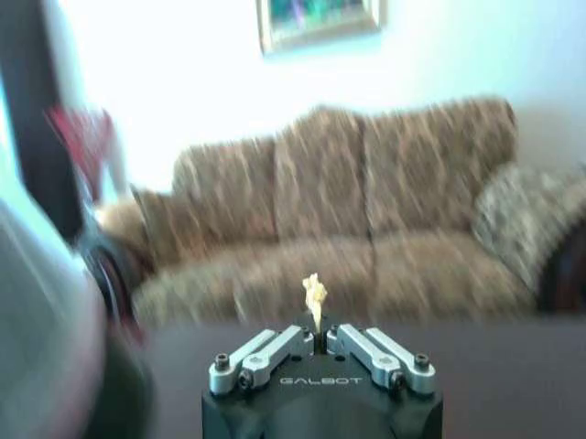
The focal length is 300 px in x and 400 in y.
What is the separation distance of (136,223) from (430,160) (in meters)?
1.61

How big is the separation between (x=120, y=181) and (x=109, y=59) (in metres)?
0.72

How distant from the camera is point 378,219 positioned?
5.472 ft

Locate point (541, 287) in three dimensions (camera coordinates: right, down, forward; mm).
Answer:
(838, 164, 1006)

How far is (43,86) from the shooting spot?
2363 millimetres

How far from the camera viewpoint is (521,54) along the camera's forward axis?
170.4cm

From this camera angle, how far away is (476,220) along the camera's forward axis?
1485 millimetres

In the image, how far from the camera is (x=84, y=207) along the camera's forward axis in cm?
262.4

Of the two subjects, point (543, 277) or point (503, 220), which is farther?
point (503, 220)

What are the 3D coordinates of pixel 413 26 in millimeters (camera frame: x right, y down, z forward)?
(722, -907, 1819)

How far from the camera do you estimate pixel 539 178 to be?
1.15 m

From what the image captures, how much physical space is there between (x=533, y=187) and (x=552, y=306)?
0.36 meters

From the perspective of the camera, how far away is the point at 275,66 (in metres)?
2.05

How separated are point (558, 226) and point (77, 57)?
124.92 inches

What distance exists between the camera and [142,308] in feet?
4.64

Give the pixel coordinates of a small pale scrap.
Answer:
[313, 293]

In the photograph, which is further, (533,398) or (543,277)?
(543,277)

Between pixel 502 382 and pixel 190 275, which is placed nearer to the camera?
pixel 502 382
